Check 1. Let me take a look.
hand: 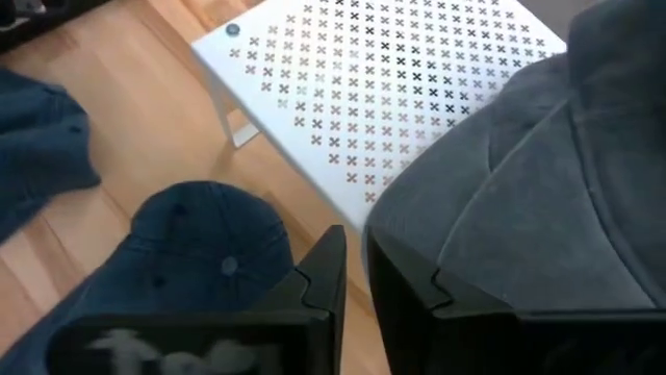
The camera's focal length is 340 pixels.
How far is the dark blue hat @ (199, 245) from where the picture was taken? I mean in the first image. around 30.2 cm
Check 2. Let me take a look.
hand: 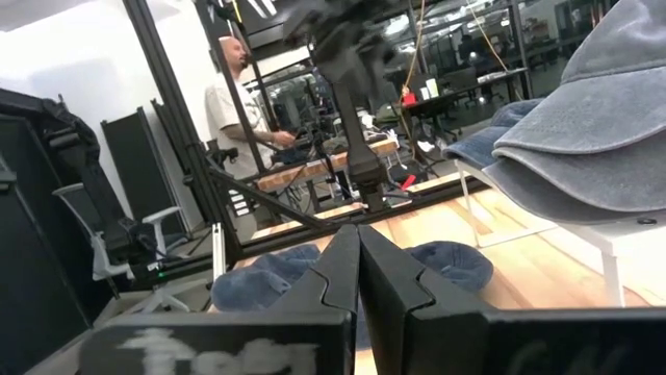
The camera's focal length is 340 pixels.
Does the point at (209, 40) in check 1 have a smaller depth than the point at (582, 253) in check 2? yes
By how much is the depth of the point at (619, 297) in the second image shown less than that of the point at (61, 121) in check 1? 9.7 cm
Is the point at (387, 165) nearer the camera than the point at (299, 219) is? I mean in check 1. yes
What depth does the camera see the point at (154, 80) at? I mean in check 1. around 37.1 cm
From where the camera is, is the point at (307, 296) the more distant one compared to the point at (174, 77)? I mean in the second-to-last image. no
